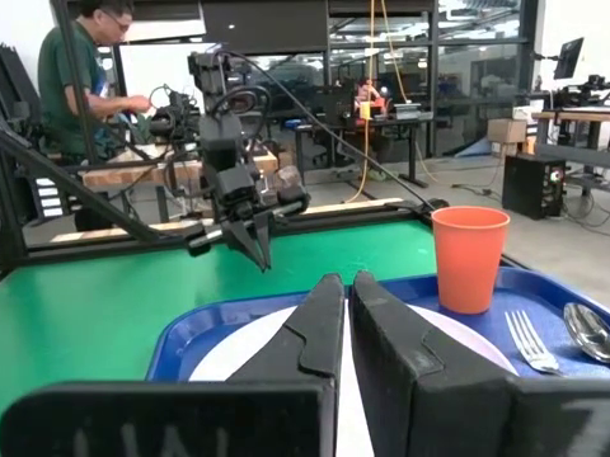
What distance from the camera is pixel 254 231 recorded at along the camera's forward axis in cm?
57.8

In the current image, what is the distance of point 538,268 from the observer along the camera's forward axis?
2298mm

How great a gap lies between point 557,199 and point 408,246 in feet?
9.732

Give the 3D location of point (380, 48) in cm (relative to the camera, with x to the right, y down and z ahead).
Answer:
(77.6, -184.2, 421.2)

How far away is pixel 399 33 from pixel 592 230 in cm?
267.6

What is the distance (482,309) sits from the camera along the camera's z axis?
0.454 metres

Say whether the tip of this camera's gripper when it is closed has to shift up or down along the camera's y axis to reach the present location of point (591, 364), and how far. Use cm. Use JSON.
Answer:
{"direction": "down", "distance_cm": 10.5}

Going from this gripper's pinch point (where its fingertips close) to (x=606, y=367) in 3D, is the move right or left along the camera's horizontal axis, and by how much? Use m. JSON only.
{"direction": "right", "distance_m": 0.255}

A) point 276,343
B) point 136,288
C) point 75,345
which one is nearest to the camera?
point 276,343

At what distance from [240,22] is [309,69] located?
2.417 ft

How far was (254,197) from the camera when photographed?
57.9 cm

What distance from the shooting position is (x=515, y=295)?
49.8 cm

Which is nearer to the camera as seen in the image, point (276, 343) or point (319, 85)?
point (276, 343)

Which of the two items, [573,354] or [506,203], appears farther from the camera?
[506,203]

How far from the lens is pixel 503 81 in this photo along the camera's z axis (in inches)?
181.01

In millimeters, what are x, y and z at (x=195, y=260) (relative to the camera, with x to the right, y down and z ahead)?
(-181, 53, 688)

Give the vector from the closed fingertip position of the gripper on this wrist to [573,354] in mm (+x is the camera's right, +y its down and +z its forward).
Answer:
(240, 101, 271)

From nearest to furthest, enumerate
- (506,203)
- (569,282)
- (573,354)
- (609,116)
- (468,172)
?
(573,354) < (569,282) < (609,116) < (506,203) < (468,172)

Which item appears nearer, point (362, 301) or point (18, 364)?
point (362, 301)

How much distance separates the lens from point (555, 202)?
3067 millimetres

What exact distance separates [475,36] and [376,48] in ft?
3.884

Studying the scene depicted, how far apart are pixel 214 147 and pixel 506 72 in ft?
16.274

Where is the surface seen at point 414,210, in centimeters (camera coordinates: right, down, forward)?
(21.2, -3.6, 79.5)

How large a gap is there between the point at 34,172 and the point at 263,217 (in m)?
0.406

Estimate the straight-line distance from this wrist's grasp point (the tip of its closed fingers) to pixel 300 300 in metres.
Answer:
0.380

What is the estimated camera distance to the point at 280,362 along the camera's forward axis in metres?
0.063

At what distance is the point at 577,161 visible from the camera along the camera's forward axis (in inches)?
114.55
